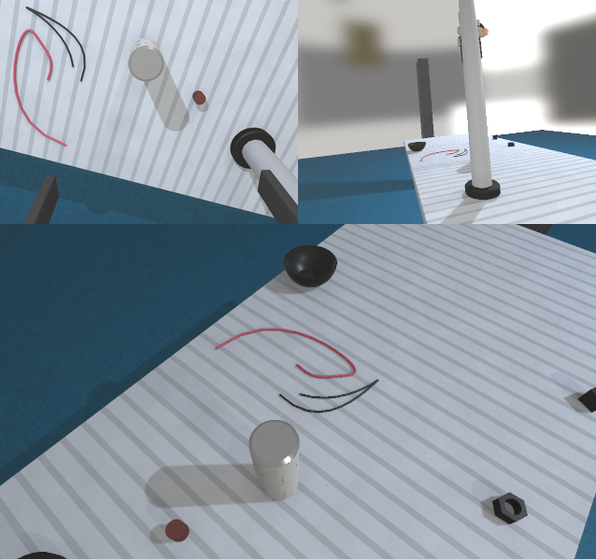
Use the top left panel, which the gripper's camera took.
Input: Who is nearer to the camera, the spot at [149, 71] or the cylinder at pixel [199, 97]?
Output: The spot at [149, 71], I think.
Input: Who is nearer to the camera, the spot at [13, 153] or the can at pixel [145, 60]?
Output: The can at pixel [145, 60], I think.
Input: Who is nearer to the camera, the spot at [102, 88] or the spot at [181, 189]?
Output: The spot at [102, 88], I think.
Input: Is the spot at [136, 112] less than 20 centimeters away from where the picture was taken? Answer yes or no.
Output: No
